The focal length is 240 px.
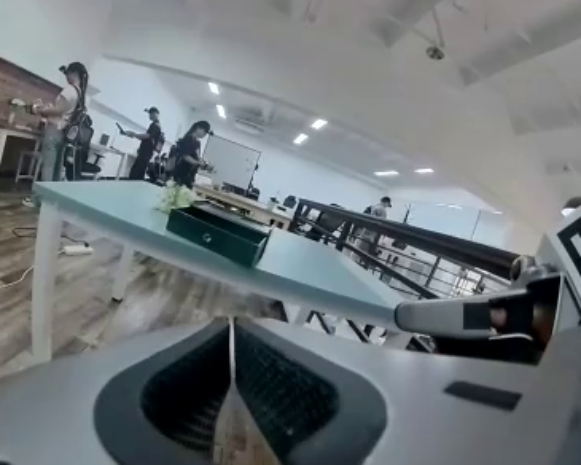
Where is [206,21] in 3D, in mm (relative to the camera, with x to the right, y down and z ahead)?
(-996, -2896, 2421)

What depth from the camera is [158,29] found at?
2.305 m

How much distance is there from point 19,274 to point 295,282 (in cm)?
152.1

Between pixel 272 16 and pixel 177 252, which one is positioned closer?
pixel 177 252

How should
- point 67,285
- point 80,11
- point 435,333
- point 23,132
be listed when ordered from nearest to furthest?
1. point 435,333
2. point 67,285
3. point 23,132
4. point 80,11

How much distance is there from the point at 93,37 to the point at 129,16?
650mm

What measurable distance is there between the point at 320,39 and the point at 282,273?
11.383 feet

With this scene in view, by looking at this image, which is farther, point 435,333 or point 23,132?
point 23,132

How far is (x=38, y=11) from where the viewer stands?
99.5 centimetres

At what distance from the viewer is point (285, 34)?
264.6 cm

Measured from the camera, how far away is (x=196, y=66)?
252.9 centimetres

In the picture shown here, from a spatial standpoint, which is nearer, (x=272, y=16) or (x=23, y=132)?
(x=23, y=132)

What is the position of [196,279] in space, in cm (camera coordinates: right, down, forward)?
(-78.4, 41.9, 194.4)

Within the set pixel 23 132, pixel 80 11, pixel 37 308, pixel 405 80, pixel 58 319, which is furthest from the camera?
pixel 405 80

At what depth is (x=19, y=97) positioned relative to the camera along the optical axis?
4.469 ft

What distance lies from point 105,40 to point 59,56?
0.866m

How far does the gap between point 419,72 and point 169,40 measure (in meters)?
3.622

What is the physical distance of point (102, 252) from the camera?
61.05 inches

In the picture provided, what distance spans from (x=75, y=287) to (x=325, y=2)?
3.902 metres

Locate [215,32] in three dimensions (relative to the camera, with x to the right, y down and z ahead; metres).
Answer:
(-0.867, -2.693, 2.482)

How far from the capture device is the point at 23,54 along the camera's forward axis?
3.647ft

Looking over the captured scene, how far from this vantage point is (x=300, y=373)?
0.245ft

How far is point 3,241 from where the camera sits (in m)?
0.906
